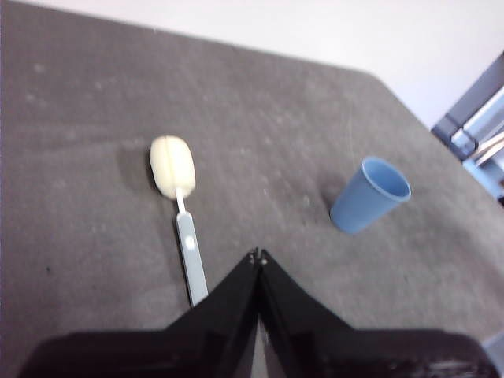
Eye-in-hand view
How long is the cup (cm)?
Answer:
12.1 centimeters
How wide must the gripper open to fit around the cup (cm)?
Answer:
6.7 centimeters
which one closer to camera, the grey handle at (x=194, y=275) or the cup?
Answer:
the grey handle
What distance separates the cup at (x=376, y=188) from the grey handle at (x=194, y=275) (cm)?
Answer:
26.5 centimeters
